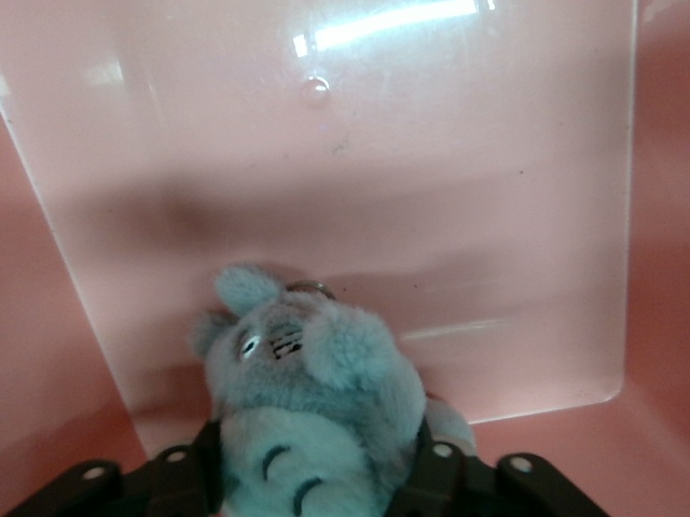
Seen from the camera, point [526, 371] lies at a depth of one hundred eighty millimetres.
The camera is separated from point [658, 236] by one hundred forty-seven millimetres.
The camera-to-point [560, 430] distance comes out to one hundred seventy-nine millimetres.
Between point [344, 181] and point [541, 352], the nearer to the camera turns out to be point [344, 181].
